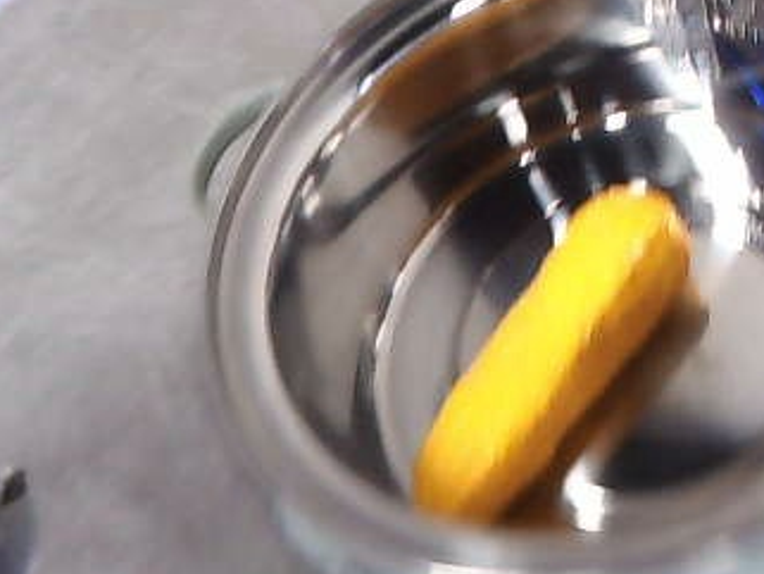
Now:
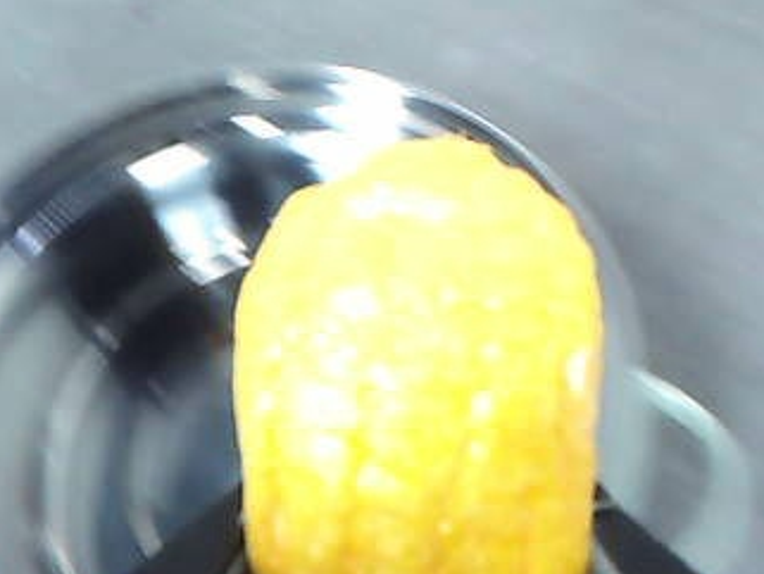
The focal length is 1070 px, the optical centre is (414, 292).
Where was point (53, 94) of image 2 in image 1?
hidden
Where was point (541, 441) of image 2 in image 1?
moved
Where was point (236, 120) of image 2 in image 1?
out of view
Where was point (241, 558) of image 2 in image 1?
on the gripper
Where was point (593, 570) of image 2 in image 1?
on the gripper
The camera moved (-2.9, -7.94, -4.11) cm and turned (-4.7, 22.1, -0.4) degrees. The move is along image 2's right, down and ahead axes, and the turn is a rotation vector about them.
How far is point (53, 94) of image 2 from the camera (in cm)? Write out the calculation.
Match in image 1: hidden, so can't triangulate
Estimated depth ≈ 56.0 cm
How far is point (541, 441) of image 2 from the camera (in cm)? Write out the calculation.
Match in image 1: it moved, so can't triangulate
Estimated depth ≈ 9.8 cm
